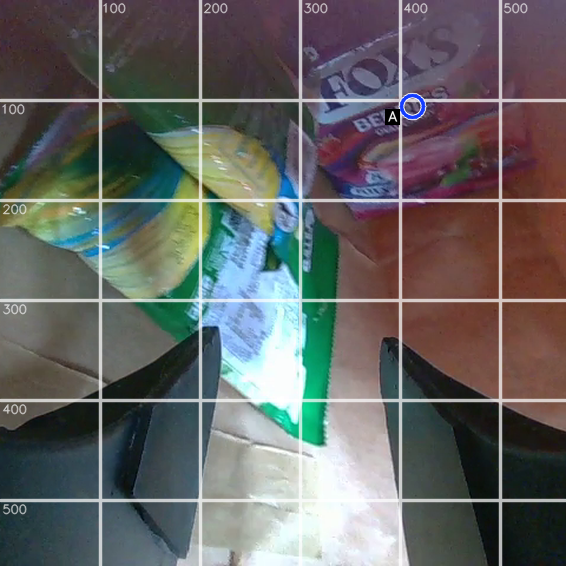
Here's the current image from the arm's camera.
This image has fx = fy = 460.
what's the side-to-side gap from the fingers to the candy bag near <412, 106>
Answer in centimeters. Roughly 6.0 cm right for the candy bag near <412, 106>.
